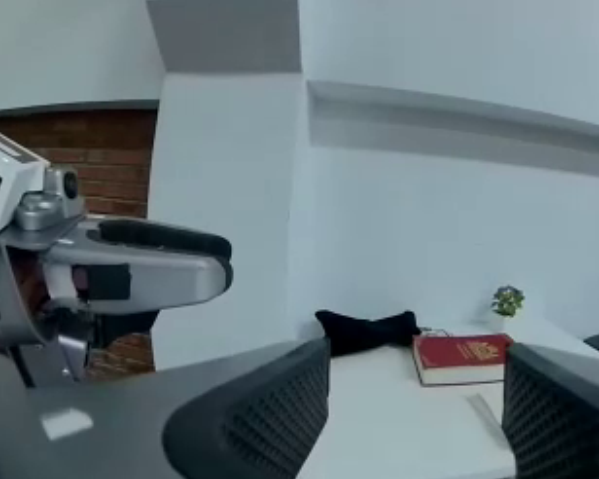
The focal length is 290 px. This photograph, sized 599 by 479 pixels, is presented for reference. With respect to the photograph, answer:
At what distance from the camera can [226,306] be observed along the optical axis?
79.7 centimetres

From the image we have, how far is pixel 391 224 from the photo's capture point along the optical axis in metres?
0.864

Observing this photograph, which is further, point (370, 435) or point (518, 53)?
point (518, 53)

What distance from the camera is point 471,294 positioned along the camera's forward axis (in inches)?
32.90

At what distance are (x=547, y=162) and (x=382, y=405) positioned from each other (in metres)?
0.907

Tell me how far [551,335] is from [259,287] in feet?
2.823

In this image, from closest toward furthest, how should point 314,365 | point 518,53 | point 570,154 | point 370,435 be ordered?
point 314,365 < point 370,435 < point 518,53 < point 570,154

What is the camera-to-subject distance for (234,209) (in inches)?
30.02

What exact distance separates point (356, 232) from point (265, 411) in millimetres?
837

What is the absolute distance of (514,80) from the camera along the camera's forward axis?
23.25 inches

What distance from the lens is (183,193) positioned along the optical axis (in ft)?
2.593

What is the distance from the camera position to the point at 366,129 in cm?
84.5

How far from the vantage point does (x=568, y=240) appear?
0.729 meters

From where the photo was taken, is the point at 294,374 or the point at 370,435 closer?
the point at 294,374

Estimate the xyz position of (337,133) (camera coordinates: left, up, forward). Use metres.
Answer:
(-0.103, 0.322, 0.866)

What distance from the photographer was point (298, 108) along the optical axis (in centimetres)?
70.4

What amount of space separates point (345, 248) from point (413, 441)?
22.74 inches

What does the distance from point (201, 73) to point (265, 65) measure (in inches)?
7.20

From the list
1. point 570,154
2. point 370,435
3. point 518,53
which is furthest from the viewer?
point 570,154

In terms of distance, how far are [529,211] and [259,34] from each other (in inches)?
37.82

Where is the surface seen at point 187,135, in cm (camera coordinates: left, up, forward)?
(30.2, 25.9, 77.3)

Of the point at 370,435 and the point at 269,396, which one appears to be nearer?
the point at 269,396

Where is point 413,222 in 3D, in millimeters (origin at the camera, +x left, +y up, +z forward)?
(-340, 47, 849)
